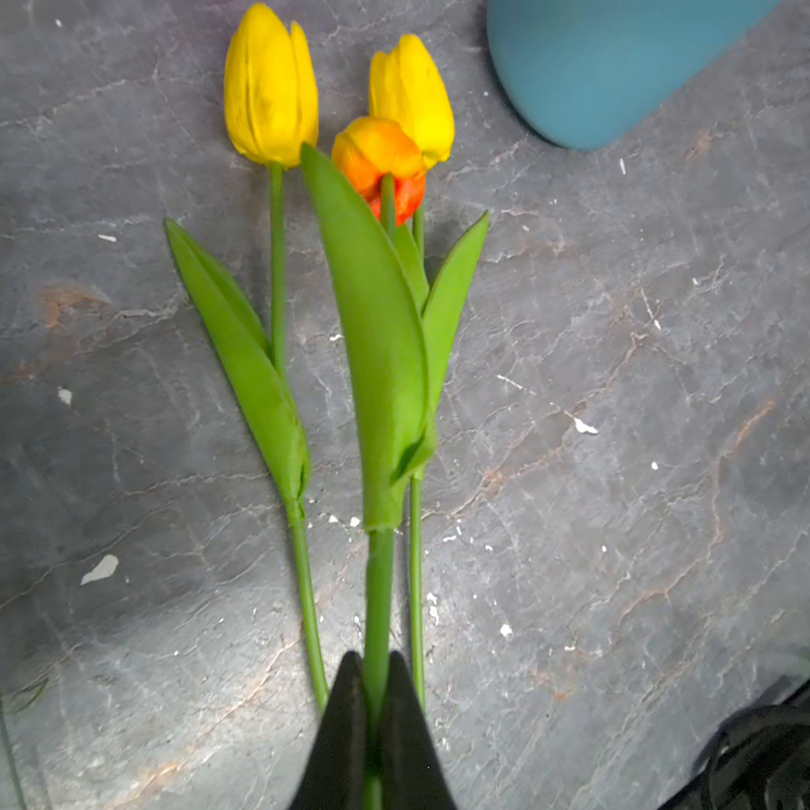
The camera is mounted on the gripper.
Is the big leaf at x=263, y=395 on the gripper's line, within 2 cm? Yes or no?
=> No
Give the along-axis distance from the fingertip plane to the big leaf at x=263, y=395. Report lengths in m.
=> I'd say 0.084 m.
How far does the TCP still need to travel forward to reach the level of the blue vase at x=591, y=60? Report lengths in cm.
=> 17.7 cm forward.
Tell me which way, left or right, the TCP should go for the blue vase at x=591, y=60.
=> Right for the blue vase at x=591, y=60.
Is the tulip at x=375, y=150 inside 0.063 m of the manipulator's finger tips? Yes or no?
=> No
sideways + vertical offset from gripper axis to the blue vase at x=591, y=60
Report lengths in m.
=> It's 0.095 m right and 0.126 m up.
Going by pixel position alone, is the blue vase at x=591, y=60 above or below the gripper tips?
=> In the image, the blue vase at x=591, y=60 is above the gripper tips.
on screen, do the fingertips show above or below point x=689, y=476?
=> The fingertips appear below point x=689, y=476 in the picture.
